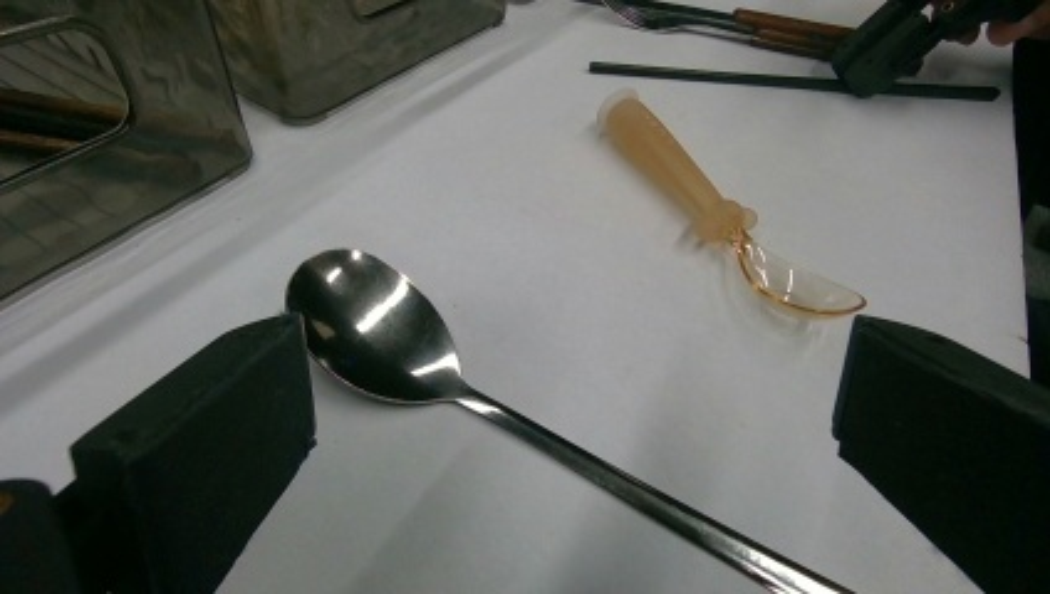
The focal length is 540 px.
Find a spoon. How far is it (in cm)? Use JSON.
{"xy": [788, 285], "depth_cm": 19.0}
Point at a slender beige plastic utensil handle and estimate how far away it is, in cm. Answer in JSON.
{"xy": [640, 134], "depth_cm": 22.0}
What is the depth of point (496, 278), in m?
0.176
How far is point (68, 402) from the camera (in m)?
0.132
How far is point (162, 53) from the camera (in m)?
0.151
